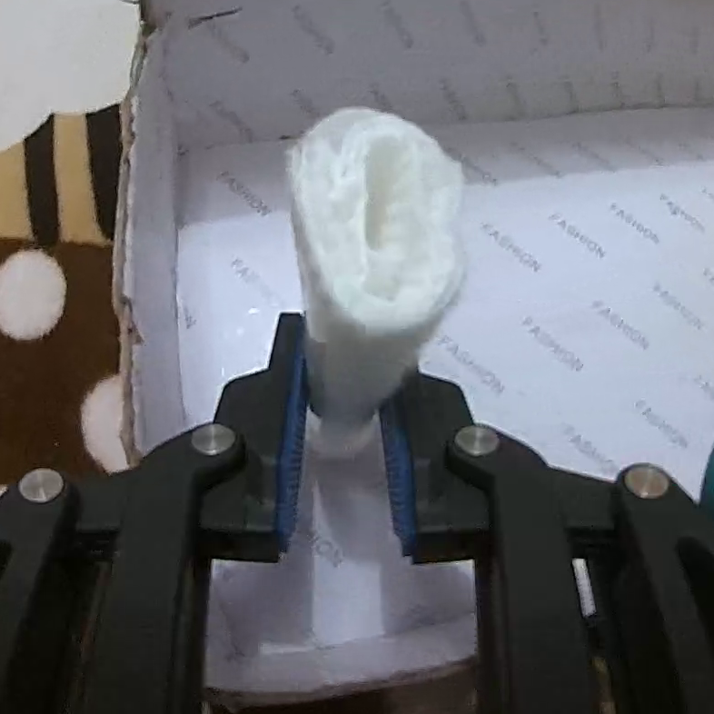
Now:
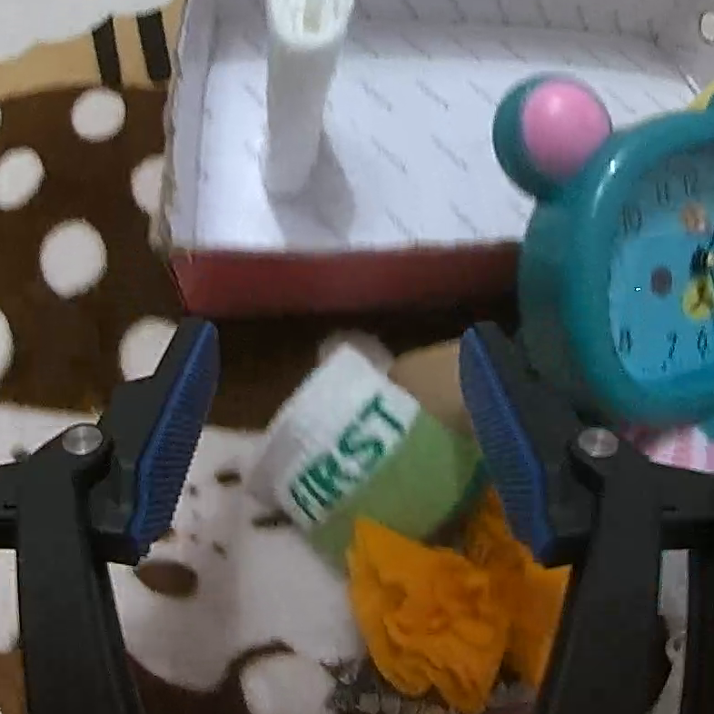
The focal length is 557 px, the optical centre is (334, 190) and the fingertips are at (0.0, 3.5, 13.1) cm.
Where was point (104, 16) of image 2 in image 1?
[42, 116]
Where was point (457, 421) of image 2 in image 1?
out of view
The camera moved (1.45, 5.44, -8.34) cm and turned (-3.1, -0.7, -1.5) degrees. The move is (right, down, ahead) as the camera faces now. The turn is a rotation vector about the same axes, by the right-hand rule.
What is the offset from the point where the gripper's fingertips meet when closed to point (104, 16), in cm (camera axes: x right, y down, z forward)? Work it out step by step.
Same point in image 1: (42, 116)
Lens distortion: too large to triangulate
Depth by eye ≈ 29.1 cm
Right of the camera ≈ -13.3 cm
Down from the camera ≈ -10.0 cm
From the fingertips = (right, down, depth) − fingertips = (-13.3, -10.0, 29.1) − (0.0, 3.5, 13.1) = (-13.3, -13.5, 16.0) cm
Between the fingers? no
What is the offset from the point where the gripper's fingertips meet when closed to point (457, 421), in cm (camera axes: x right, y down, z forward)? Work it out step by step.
Same point in image 1: out of view, so can't triangulate
Depth by eye ≈ 13.7 cm
Right of the camera ≈ 3.3 cm
Down from the camera ≈ 6.1 cm
From the fingertips = (right, down, depth) − fingertips = (3.3, 6.1, 13.7) − (0.0, 3.5, 13.1) = (3.3, 2.6, 0.6) cm
Between the fingers? no
